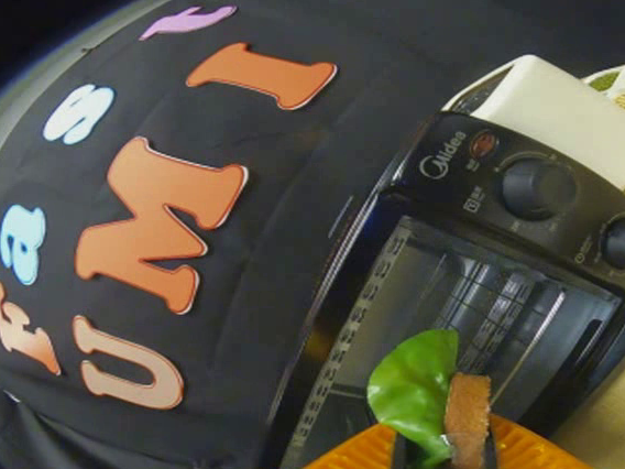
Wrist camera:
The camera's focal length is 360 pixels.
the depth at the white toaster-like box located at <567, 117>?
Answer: It's about 21.8 centimetres away.
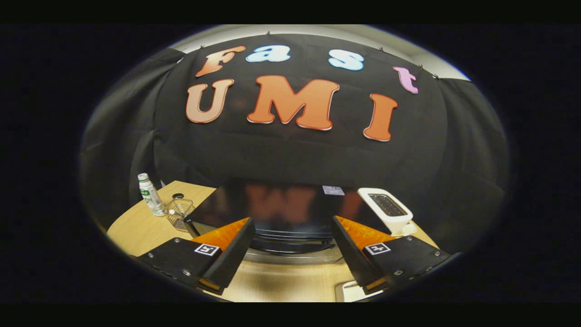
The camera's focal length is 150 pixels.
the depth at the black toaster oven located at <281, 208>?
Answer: It's about 26.6 centimetres away.
